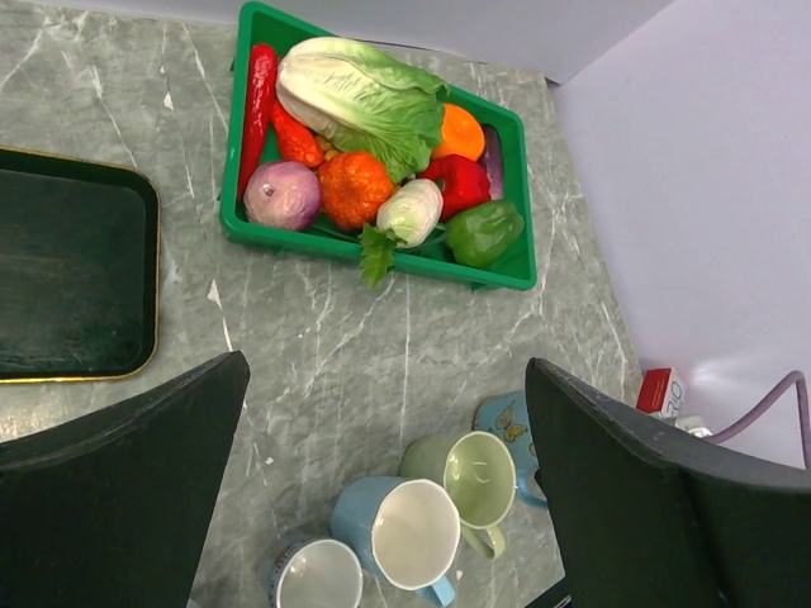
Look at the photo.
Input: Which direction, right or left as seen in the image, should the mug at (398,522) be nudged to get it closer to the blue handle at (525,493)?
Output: right
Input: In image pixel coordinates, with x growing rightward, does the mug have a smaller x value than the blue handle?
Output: yes
